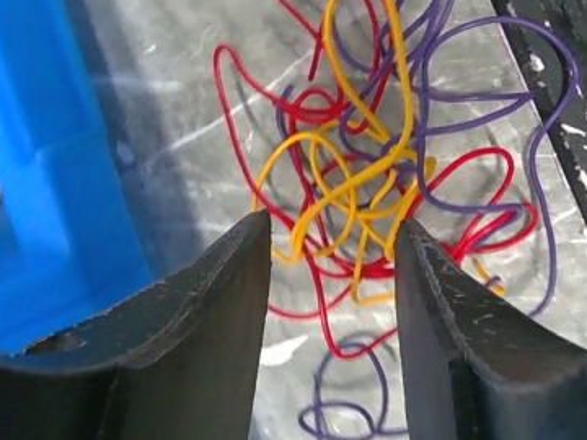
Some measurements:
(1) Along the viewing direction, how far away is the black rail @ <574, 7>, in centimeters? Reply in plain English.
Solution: The black rail @ <574, 7> appears at a camera distance of 17.4 centimeters.
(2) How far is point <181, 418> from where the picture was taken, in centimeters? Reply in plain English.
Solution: From the lens, point <181, 418> is about 8.2 centimeters away.
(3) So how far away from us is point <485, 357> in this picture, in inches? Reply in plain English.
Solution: The depth of point <485, 357> is 2.9 inches.
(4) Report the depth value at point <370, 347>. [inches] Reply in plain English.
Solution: Seen from the camera, point <370, 347> lies at a depth of 8.7 inches.
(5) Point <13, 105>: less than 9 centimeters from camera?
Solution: no
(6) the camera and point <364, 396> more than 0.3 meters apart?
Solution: no
